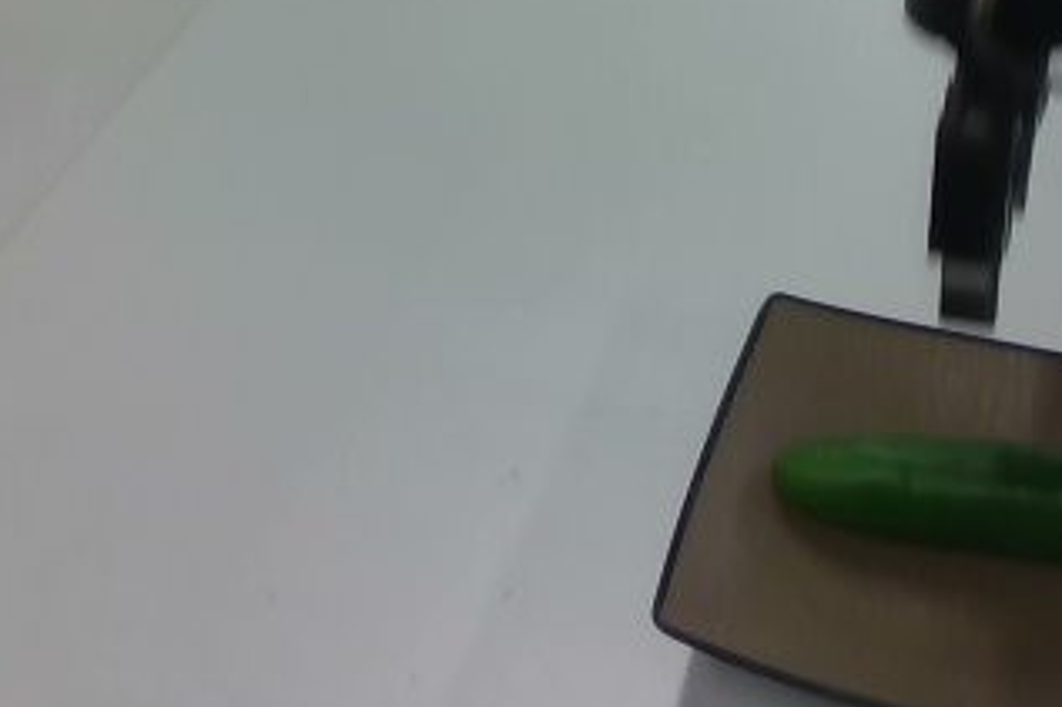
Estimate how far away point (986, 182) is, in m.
0.741
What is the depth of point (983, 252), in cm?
75.1
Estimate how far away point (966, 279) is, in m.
0.782
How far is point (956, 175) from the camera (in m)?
0.748
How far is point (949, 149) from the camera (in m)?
0.742
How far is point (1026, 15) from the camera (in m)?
0.743
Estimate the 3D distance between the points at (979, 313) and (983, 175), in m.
0.071
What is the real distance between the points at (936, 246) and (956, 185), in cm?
2.6
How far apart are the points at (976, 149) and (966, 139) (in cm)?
0.5
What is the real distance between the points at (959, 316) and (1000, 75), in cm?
10.0
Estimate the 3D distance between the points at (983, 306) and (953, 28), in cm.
11.4
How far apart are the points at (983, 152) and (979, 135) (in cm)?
0.6
